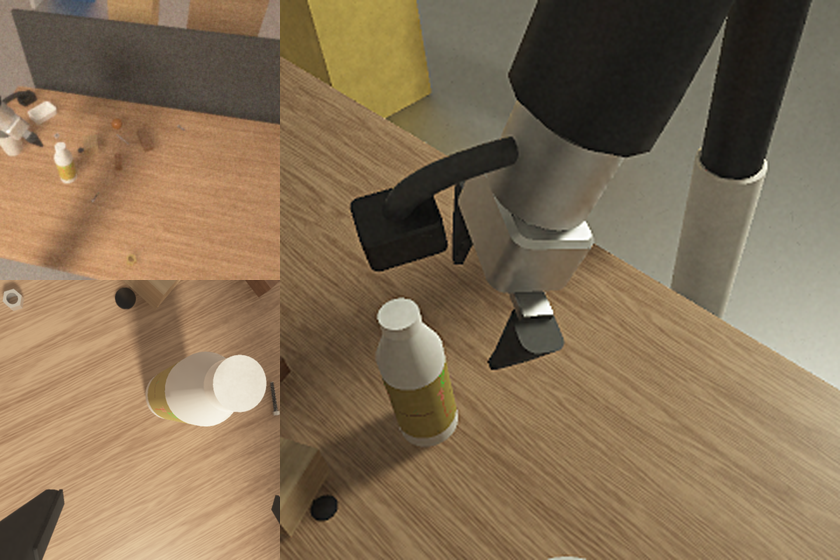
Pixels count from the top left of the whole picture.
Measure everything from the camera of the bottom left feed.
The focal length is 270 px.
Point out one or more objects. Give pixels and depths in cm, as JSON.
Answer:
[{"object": "nut", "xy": [10, 294], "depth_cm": 26.2}, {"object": "coin", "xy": [125, 298], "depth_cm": 27.9}, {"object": "bottle", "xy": [204, 389], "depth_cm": 15.2}, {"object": "bolt", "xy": [274, 400], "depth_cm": 30.5}]

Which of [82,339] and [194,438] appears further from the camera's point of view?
[194,438]

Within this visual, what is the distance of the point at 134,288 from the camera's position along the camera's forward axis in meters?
0.277

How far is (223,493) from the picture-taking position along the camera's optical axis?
0.308 meters

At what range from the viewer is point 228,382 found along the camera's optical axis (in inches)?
5.54

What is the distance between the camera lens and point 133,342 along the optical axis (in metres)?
0.285

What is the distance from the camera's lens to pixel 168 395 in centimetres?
19.1

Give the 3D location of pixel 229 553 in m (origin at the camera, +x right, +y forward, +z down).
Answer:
(0.104, 0.312, 0.155)

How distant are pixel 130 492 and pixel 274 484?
17.1 cm

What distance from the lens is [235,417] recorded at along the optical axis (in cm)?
30.5

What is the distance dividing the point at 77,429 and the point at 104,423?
0.091 feet

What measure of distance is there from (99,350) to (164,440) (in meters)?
0.118

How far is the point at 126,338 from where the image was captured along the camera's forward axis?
11.17 inches

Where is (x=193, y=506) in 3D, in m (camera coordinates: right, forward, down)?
(0.061, 0.303, 0.097)

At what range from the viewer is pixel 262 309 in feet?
0.994

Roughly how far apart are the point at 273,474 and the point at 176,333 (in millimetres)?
198
